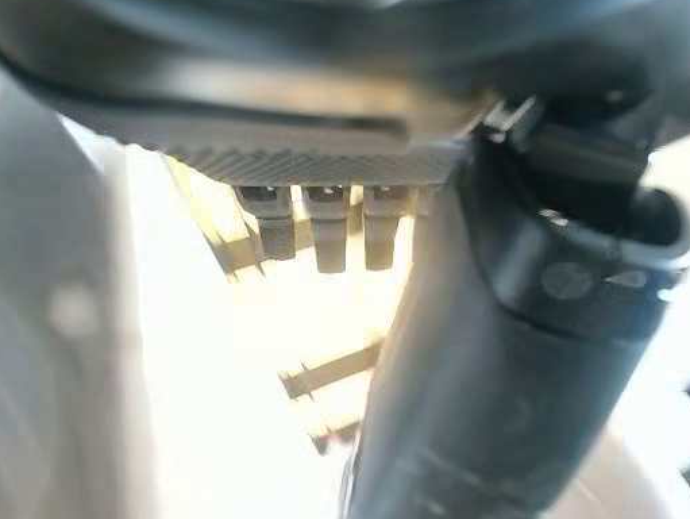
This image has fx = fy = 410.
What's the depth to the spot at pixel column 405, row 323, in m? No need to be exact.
About 0.07 meters
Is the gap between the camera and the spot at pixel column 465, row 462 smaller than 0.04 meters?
No
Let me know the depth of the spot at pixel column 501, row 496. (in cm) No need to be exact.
About 7 centimeters
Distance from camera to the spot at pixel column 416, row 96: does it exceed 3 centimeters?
Yes
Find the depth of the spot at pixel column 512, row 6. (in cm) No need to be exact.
About 4 centimeters
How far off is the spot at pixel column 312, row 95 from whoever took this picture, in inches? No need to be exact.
About 2 inches
